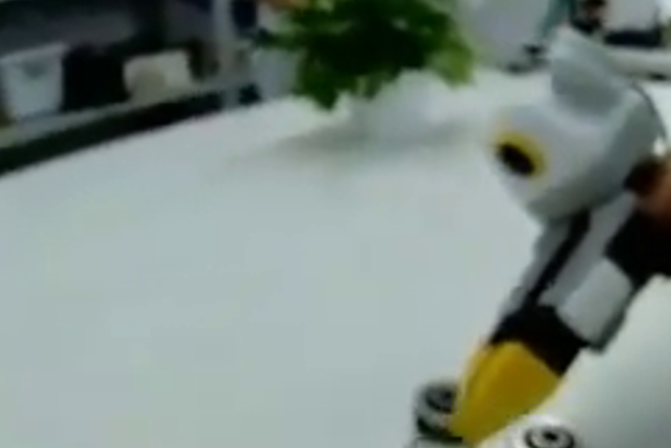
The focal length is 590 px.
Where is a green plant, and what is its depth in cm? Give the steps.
Pixel: (357, 40)
Edge pixels: (286, 50), (454, 21)
Apparent size = √((454 - 286)² + (50 - 21)²) = 170 px
True size ≈ 28.5 cm
Depth = focal length × true size / apparent size = 590 × 28.5 / 170 = 98.9 cm
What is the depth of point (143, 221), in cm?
71.6
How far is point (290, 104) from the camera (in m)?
1.492
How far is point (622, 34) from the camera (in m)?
3.384
